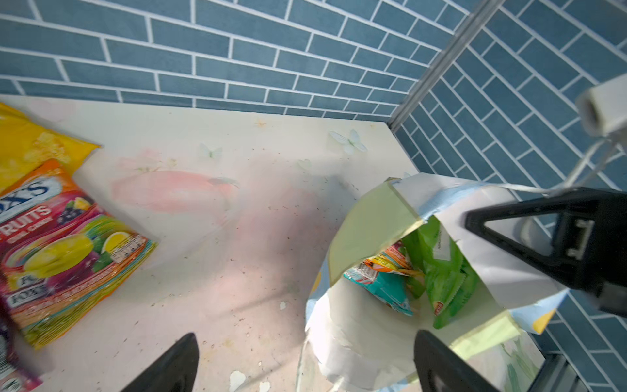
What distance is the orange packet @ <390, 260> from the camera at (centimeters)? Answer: 34.1cm from the camera.
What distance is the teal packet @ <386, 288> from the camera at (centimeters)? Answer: 36.0cm from the camera.
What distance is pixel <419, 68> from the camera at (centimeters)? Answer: 64.0cm from the camera.
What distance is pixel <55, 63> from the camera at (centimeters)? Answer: 33.1cm from the camera.
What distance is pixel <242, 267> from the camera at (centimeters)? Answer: 33.6cm from the camera.
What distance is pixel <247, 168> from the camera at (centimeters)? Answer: 43.0cm from the camera.
